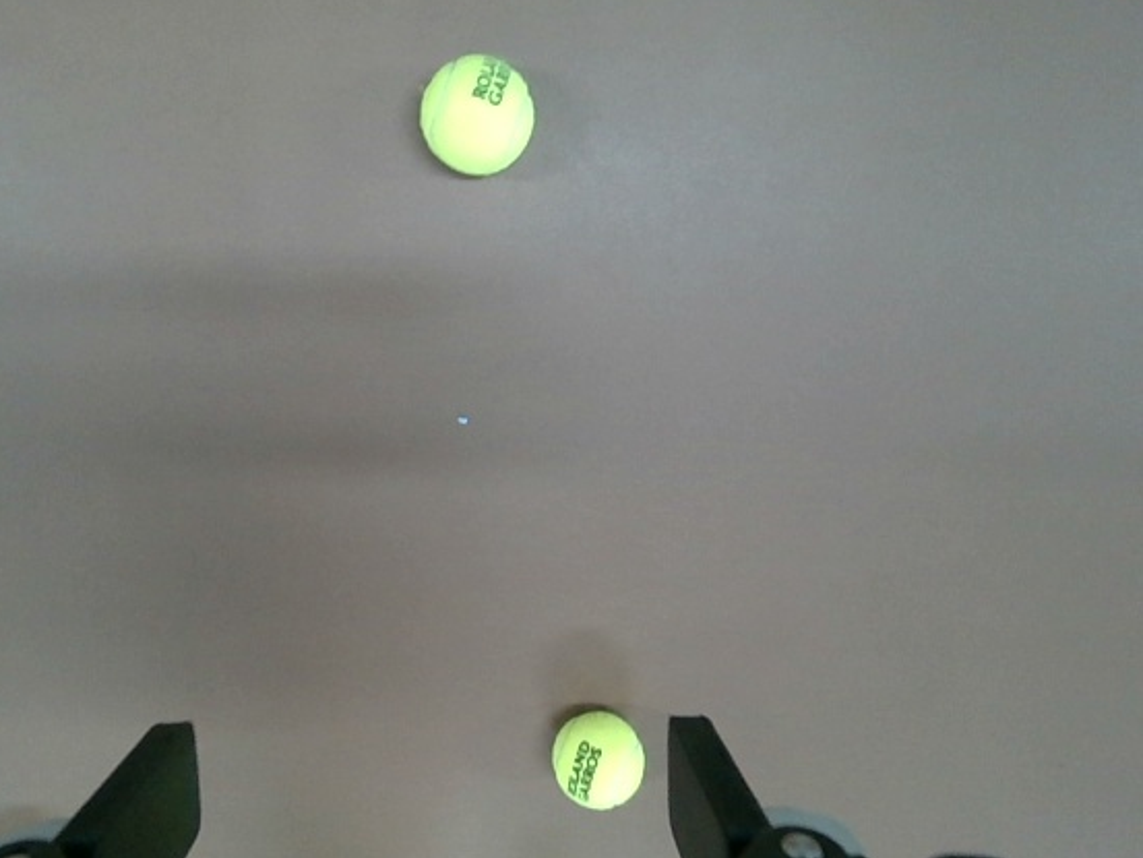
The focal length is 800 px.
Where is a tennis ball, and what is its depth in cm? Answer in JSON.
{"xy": [478, 116], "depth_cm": 46.1}
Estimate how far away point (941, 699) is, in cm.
63.1
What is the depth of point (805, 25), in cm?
50.5
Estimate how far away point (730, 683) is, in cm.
62.3
